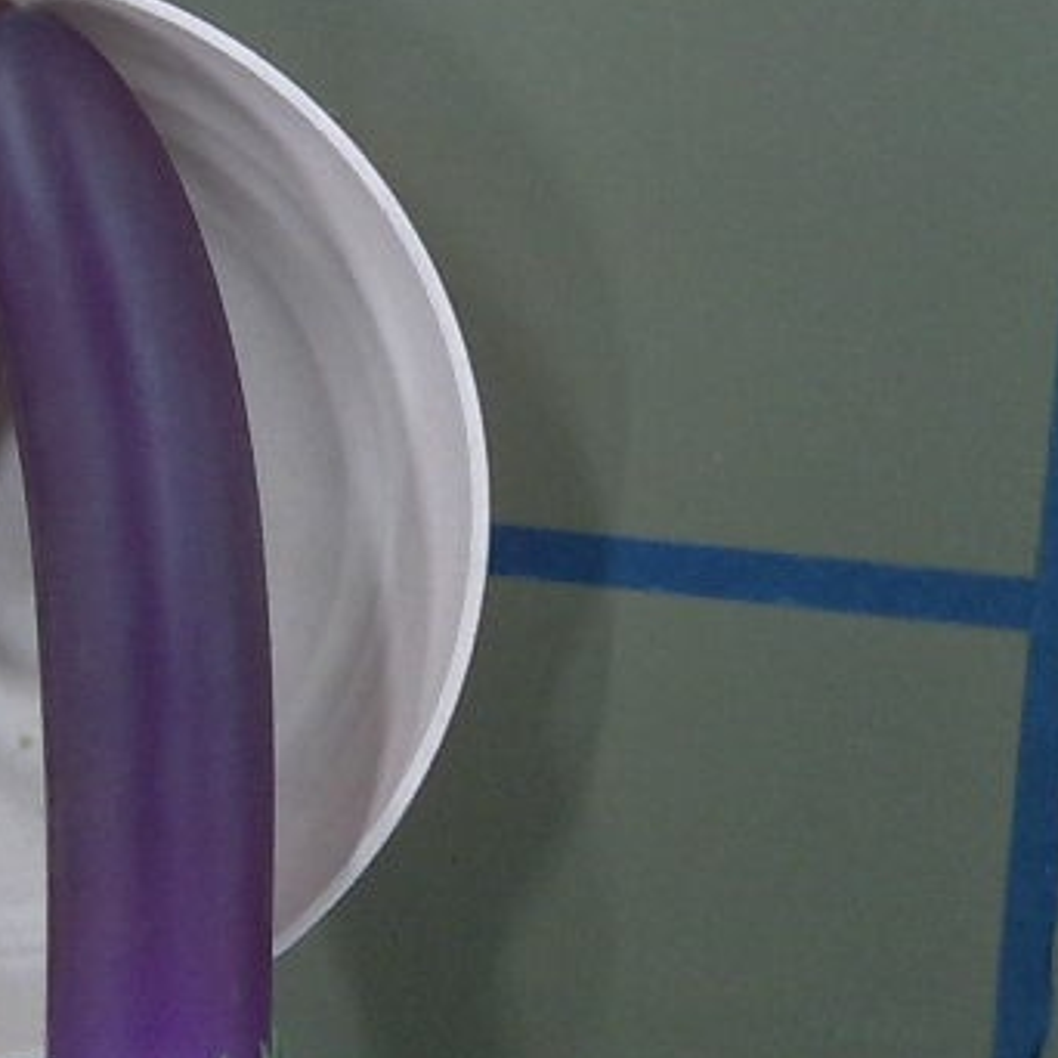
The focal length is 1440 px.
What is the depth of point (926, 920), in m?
0.263
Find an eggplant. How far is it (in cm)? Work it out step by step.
Location: (112, 332)
Edges: (37, 595), (265, 574)
Span in the image = √((265 - 37)² + (595 - 574)²) = 229 px
Physical span ≈ 3.8 cm
Depth = focal length · physical span / span in the image = 1440 · 3.8 / 229 = 23.9 cm
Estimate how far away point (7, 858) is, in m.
0.275
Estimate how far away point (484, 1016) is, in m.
0.271
